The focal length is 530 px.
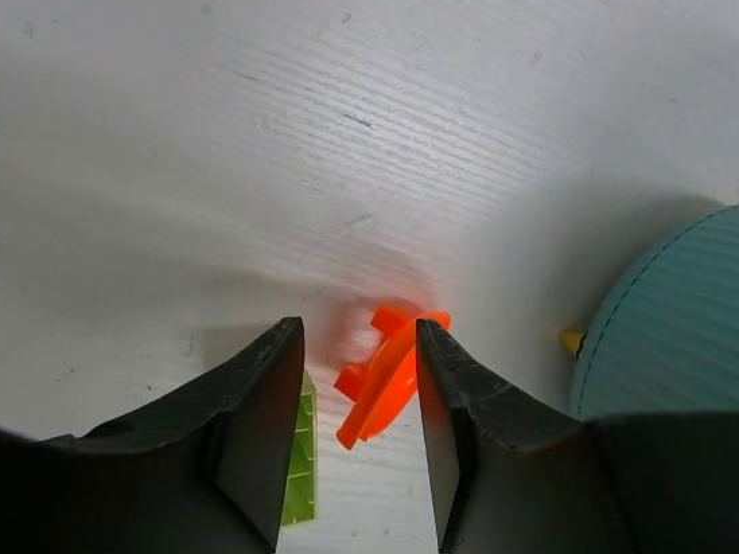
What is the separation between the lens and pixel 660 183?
20.8 centimetres

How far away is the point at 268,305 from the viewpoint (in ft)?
0.561

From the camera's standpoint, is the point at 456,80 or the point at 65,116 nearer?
the point at 65,116

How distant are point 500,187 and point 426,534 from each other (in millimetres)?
144

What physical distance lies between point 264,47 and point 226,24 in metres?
0.012

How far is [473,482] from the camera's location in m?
0.059

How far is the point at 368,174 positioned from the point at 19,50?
0.325 feet

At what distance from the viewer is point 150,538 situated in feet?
0.193

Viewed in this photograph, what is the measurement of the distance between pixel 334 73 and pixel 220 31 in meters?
0.034

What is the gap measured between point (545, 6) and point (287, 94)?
3.67 inches

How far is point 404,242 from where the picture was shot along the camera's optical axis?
18.0 cm

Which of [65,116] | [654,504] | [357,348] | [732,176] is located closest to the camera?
[654,504]

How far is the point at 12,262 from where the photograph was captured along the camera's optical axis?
0.145 meters

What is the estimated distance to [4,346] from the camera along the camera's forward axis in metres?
0.150

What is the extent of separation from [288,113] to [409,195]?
0.156 ft

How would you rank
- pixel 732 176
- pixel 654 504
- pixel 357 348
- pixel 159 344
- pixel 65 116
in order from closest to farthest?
pixel 654 504 < pixel 65 116 < pixel 159 344 < pixel 357 348 < pixel 732 176

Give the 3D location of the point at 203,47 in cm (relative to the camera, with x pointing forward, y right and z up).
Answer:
(14.6, -4.6, 6.4)

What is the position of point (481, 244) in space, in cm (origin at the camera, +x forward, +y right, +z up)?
(19.0, 4.0, 1.2)

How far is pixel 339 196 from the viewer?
169 millimetres

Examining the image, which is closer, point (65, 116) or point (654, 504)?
point (654, 504)

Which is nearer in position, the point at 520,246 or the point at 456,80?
the point at 456,80

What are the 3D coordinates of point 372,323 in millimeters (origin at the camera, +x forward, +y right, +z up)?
(182, 1, -16)

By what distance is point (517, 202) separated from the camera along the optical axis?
0.623 ft
